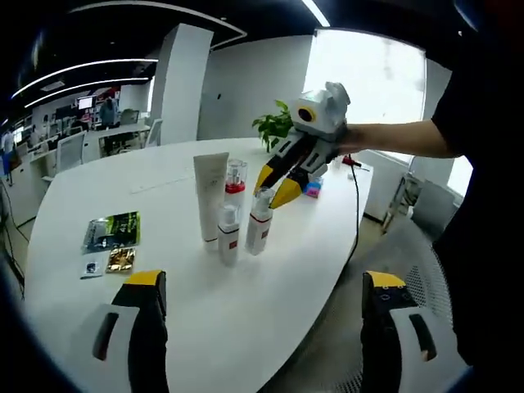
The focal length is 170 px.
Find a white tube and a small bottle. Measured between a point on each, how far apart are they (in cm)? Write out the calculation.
White tube: pixel (210, 167), depth ≈ 24.0 cm
Small bottle: pixel (260, 216), depth ≈ 24.7 cm
Difference in the image plane ≈ 10.2 cm
Depth difference = 24.7 - 24.0 = 0.7 cm
Straight-line distance = √(difference in the image plane² + depth difference²) = √(10.2² + 0.7²) = 10.2 cm
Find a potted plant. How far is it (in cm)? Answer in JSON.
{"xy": [273, 126], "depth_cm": 100.3}
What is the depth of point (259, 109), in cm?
273.8
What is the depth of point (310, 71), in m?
2.066
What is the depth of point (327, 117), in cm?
20.4
